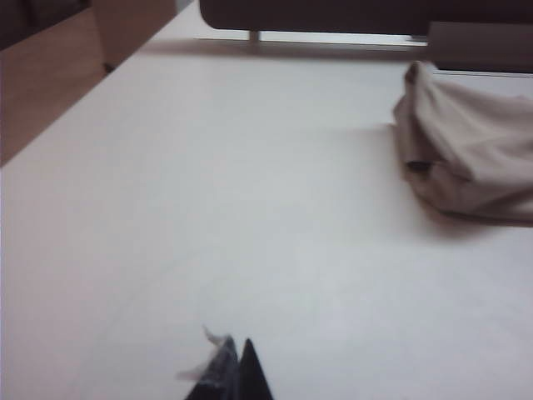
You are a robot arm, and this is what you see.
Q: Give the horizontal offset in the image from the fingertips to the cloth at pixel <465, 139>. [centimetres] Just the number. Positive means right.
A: 18.8
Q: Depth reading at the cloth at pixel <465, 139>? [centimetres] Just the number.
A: 36.0
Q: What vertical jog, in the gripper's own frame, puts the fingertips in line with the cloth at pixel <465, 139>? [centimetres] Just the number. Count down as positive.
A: 4.4
